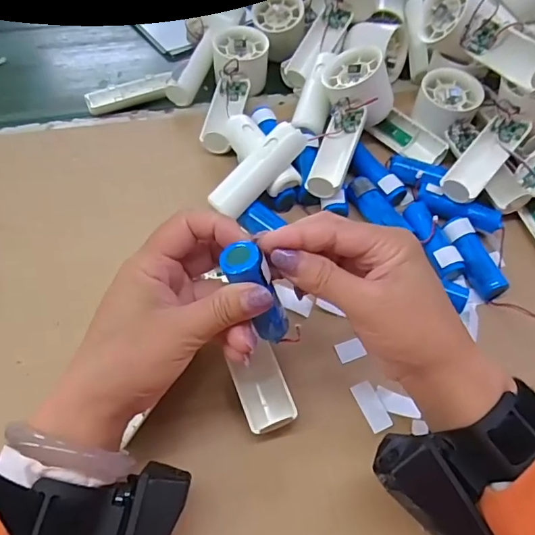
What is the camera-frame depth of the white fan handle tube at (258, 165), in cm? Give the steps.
Opposite edges: (299, 129), (218, 211)
Actual size across the view ≈ 9.9 cm
Apparent size = √((299 - 218)² + (211 - 129)²) = 115 px
Focal length ≈ 480 px
Distance from the camera = focal length × actual size / apparent size = 480 × 9.9 / 115 = 41.3 cm
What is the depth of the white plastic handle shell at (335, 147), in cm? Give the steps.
Opposite edges: (351, 110), (318, 198)
Actual size across the view ≈ 8.2 cm
Apparent size = √((351 - 318)² + (198 - 110)²) = 94 px
Distance from the camera = focal length × actual size / apparent size = 480 × 8.2 / 94 = 41.9 cm
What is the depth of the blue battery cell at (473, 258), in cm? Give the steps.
Opposite edges: (449, 220), (497, 296)
Actual size across the view ≈ 7.5 cm
Apparent size = √((497 - 449)² + (296 - 220)²) = 90 px
Distance from the camera = focal length × actual size / apparent size = 480 × 7.5 / 90 = 40.0 cm
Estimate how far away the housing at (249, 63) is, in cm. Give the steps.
Opposite edges: (250, 26), (250, 95)
Actual size across the view ≈ 7.3 cm
Apparent size = 95 - 26 = 69 px
Distance from the camera = focal length × actual size / apparent size = 480 × 7.3 / 69 = 50.8 cm
